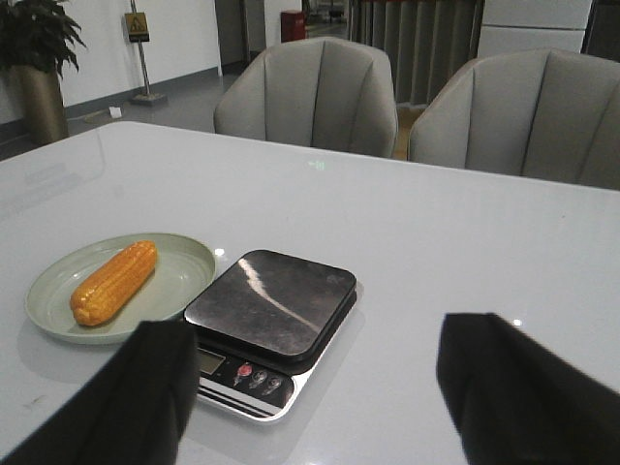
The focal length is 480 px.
the scale at (266, 325) z-depth = 44 cm
which nearer pixel (492, 235) vs pixel (511, 437) = Pixel (511, 437)
pixel (72, 236) camera range = 67 cm
